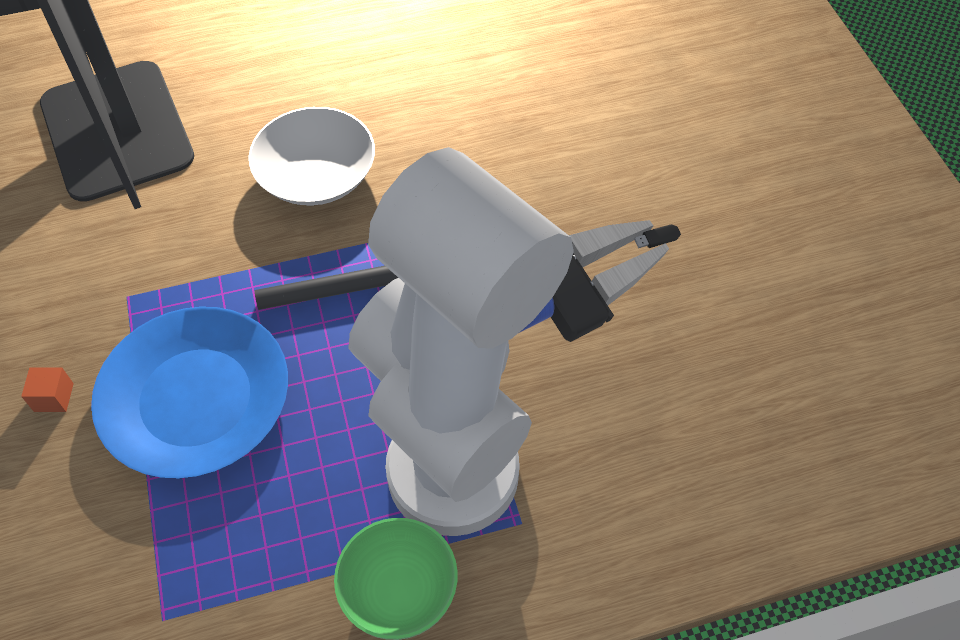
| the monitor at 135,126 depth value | 135.3 cm |
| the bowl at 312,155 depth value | 134.9 cm |
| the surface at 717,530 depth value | 107.0 cm |
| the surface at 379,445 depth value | 112.4 cm |
